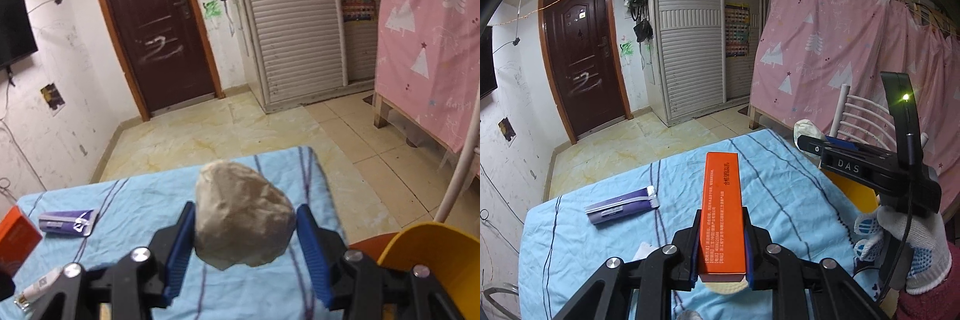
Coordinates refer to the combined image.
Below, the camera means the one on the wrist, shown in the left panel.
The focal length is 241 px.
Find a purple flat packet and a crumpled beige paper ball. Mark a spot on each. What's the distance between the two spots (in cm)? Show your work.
Purple flat packet: at (67, 220), depth ~ 24.5 cm
Crumpled beige paper ball: at (243, 214), depth ~ 10.3 cm
Difference in the image plane ~ 24.6 cm
Depth difference = 24.5 - 10.3 = 14.2 cm
Straight-line distance = sqrt(difference in the image plane**2 + depth difference**2) = sqrt(24.6**2 + 14.2**2) = 28.4 cm
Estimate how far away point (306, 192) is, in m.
0.233
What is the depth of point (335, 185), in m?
1.207
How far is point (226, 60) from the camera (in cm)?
224.4
